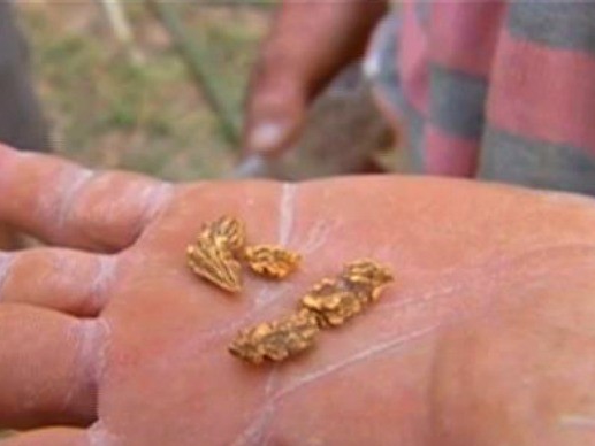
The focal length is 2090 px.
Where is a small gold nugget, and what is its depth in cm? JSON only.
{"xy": [346, 292], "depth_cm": 35.7}
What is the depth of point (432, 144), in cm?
46.5
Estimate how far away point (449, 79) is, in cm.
45.3
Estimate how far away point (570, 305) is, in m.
0.338
